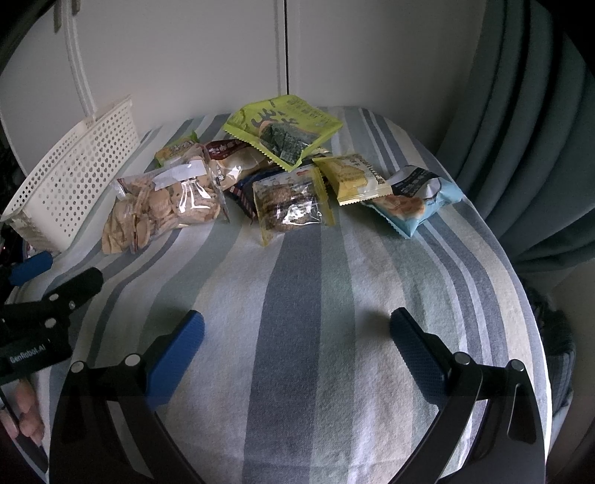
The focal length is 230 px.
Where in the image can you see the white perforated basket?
(71, 175)

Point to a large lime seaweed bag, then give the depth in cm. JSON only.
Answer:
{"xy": [283, 130], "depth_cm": 20.1}

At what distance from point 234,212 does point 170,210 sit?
6.6 centimetres

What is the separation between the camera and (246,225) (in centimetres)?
21.1

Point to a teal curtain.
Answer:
(528, 130)

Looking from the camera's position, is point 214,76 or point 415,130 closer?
point 214,76

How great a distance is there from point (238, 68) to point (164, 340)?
46.1 cm

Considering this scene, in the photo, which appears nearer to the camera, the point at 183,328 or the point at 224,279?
the point at 183,328

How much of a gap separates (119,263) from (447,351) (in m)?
0.246

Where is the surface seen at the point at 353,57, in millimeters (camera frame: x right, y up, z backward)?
(111, 372, -333)

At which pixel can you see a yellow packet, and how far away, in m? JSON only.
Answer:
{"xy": [351, 177], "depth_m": 0.207}

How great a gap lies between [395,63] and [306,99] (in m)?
0.218

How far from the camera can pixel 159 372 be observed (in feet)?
0.205

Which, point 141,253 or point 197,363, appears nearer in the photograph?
point 197,363

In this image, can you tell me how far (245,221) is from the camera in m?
0.215

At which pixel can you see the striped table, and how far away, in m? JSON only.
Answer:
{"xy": [298, 298], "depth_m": 0.128}

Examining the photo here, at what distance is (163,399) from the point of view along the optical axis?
5.8 cm

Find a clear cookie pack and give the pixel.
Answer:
(290,205)

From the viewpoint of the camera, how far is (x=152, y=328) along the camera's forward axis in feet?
0.361

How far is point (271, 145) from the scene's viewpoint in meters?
0.207

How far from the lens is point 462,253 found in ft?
0.504

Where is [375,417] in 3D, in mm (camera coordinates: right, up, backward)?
(37, -82, -81)

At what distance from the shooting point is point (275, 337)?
11.1 centimetres
